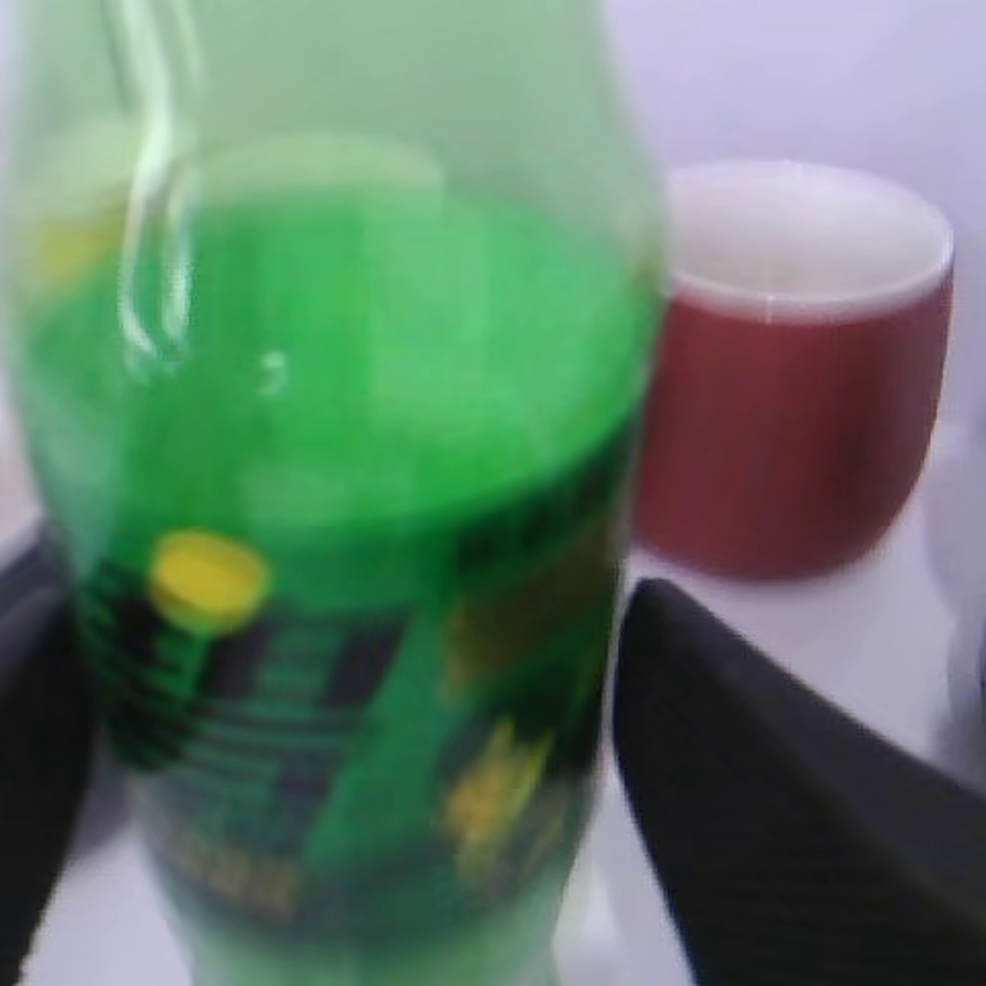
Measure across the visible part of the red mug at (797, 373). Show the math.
Real size ~ 9.3 cm
Edges: (779, 579), (817, 164)
Size in the image = sqrt((817 - 779)**2 + (579 - 164)**2) = 417 px
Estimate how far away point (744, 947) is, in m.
0.09
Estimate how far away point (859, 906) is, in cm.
6.8
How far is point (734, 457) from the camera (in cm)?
19.9
